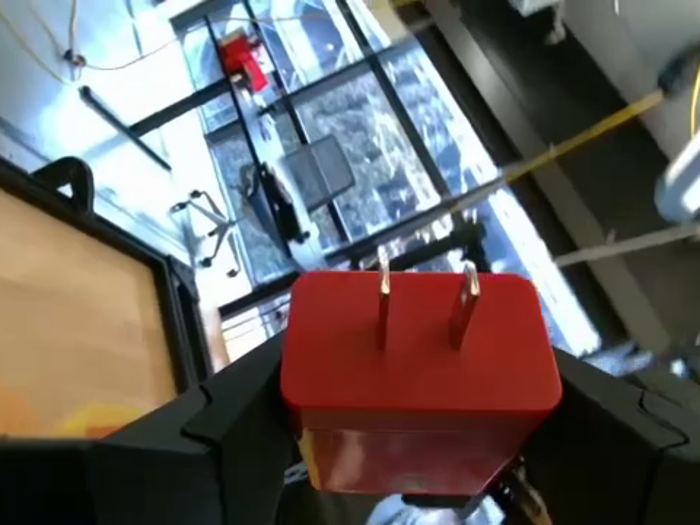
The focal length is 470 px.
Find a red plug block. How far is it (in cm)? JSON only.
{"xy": [416, 372], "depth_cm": 7.8}
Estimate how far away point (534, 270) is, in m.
3.290
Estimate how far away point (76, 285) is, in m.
0.498
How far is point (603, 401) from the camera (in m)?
0.070
